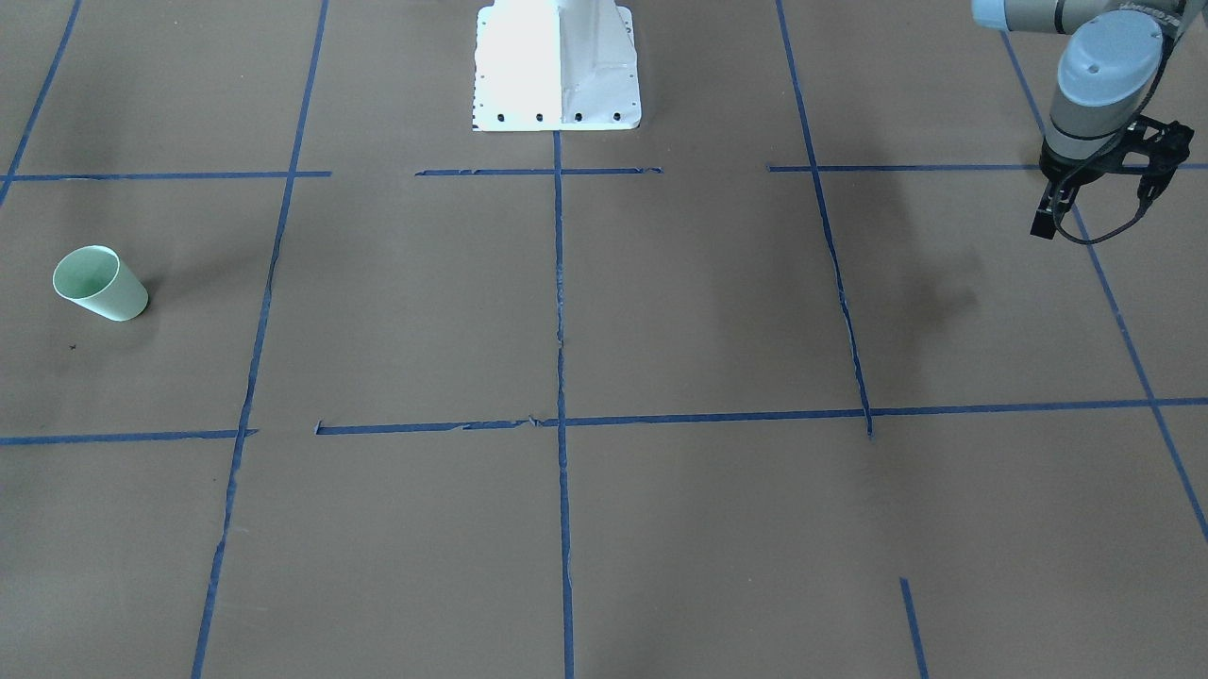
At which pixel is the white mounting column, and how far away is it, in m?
(541, 65), 1.004 m
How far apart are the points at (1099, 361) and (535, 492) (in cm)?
79.5
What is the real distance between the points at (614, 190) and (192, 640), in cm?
77.8
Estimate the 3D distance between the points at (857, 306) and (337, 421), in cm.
71.8
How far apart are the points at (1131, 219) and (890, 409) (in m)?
0.541
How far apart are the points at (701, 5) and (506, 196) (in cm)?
52.7
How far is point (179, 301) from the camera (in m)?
0.879
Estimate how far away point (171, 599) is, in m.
0.727
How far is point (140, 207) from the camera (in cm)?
93.5
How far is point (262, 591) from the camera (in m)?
0.739
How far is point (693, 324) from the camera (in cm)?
89.4
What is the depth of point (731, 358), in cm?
88.2
